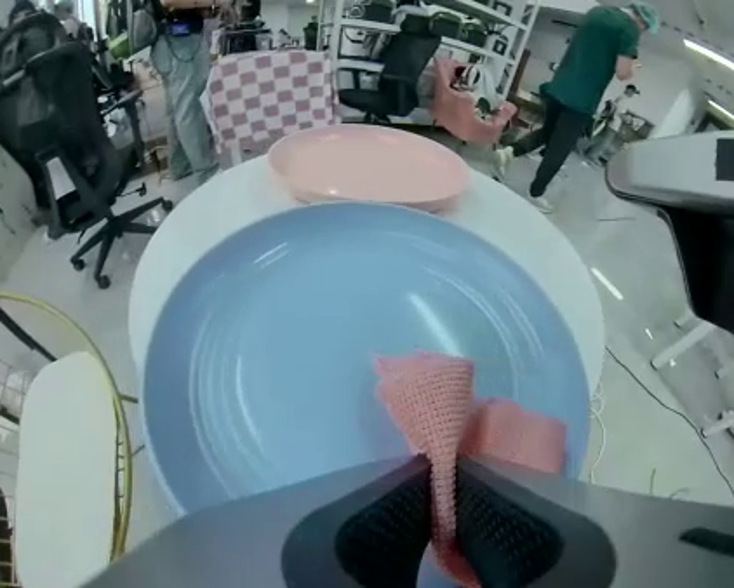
**Question:** Distance to the point at (461, 256) exceeds distance to the point at (296, 437) by how much? (Unit: millimetres) Roughly is fine. Write numbers in words.
**Answer:** sixty-five millimetres

**Question:** Is it the point at (597, 481) or the point at (463, 242) that's closer to the camera?
**Answer:** the point at (463, 242)

**Question:** I'm trying to figure out if the point at (661, 244) or the point at (649, 437) is closer to the camera. Which?
**Answer:** the point at (649, 437)

**Question:** i need the depth for the point at (340, 103)
(Unit: millimetres) Roughly is fine. Write numbers in words.
**Answer:** one thousand eight hundred sixty-three millimetres

**Question:** Determine the distance from the point at (661, 244) to the point at (649, 437). (Unit: millimetres) Roughly is fine. Write numbers in words.
**Answer:** two thousand five hundred seventy-five millimetres

